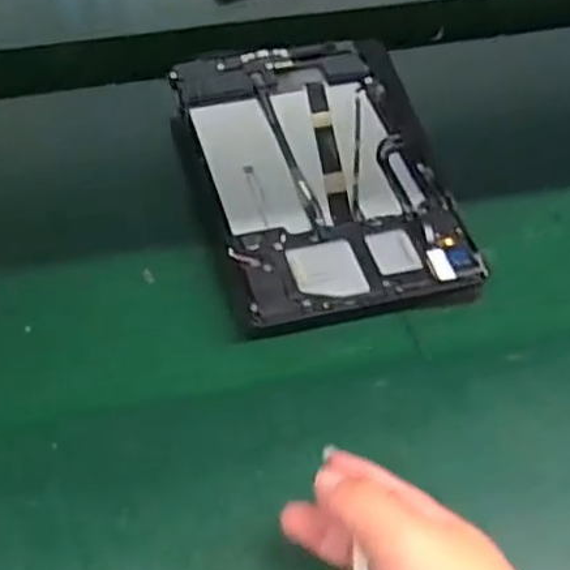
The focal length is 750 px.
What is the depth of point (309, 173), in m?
0.51
